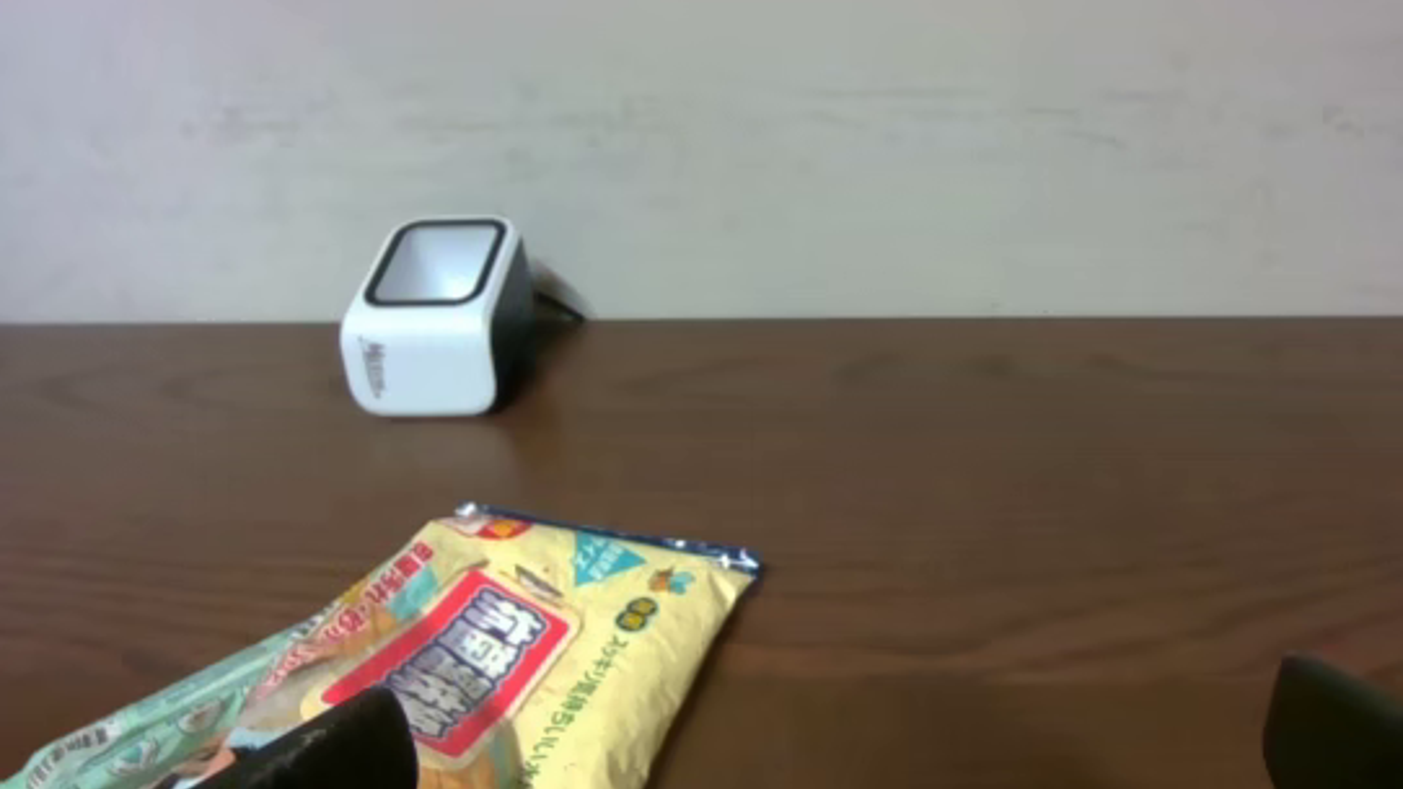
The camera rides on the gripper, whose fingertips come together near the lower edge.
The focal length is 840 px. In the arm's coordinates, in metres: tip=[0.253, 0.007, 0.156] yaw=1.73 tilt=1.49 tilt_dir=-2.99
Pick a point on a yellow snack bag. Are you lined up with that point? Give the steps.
Yellow snack bag: at (519, 681)
Where the gripper would land if lowered straight down: below the image
Offset right in the image ≈ -0.100 m
Offset up in the image ≈ 0.135 m
Image right, in the arm's axes = (cos(yaw), sin(yaw)) = (cos(1.73), sin(1.73)) = (-0.159, 0.987)
Image up, in the arm's axes = (-sin(yaw), cos(yaw)) = (-0.987, -0.159)
Move = offset right * image right + offset up * image up = -0.100 * (-0.159, 0.987) + 0.135 * (-0.987, -0.159) = (-0.117, -0.120) m
Goal = tip + move = (0.253, 0.007) + (-0.117, -0.120) = (0.136, -0.113) m
Length of the move = sqrt((-0.117)^2 + (-0.120)^2) = 0.168 m
Lined up (within 0.02 m)? 0.168 >= 0.02, so no
